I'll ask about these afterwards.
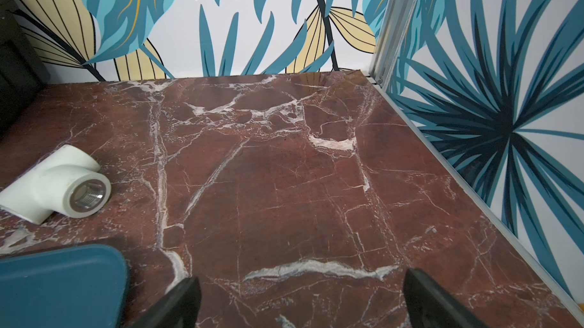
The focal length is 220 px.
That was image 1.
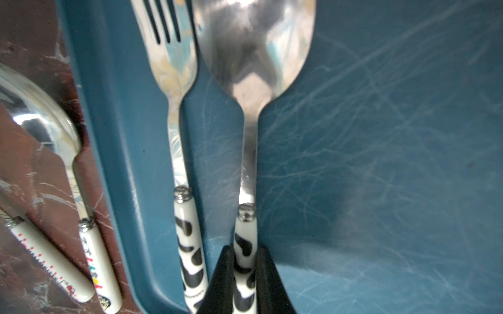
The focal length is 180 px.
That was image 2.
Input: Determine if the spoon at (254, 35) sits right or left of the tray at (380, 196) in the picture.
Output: left
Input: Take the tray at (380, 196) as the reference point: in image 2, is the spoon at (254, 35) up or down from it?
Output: up
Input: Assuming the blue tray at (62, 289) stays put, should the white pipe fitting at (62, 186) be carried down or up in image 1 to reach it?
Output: down
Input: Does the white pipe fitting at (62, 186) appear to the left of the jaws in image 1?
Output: yep
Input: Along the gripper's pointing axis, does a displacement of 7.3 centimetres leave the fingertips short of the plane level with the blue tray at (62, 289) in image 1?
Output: nope
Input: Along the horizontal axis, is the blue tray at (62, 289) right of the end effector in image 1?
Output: nope
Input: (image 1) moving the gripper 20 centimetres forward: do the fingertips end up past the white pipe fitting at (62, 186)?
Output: yep
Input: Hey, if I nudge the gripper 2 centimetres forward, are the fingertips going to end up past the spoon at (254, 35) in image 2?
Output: yep
